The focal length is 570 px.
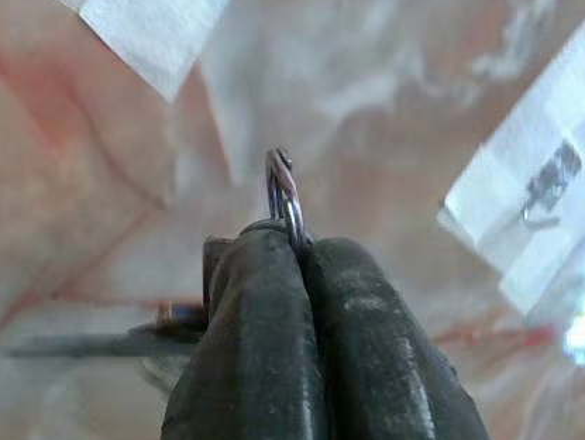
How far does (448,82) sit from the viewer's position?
0.193m

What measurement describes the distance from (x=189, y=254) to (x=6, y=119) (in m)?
0.067

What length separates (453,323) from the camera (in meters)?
0.249

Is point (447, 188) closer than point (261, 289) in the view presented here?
No

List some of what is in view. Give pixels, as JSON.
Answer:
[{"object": "key ring", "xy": [282, 195]}]

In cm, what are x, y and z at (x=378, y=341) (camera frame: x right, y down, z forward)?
(0.9, 1.3, 6.3)

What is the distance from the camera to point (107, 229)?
0.161 meters

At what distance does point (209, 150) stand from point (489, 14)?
101mm

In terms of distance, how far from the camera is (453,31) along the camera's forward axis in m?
0.185

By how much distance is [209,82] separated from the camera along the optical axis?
156 millimetres

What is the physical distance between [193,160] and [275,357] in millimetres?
112

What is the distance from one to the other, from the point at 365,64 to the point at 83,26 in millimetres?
83

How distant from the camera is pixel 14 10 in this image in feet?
0.417

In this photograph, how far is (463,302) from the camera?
0.245 m

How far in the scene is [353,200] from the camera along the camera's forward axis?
7.76 inches

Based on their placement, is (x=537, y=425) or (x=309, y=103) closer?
(x=309, y=103)

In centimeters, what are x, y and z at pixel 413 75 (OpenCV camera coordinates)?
(3.8, -4.6, 18.6)

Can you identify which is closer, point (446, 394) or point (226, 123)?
point (446, 394)
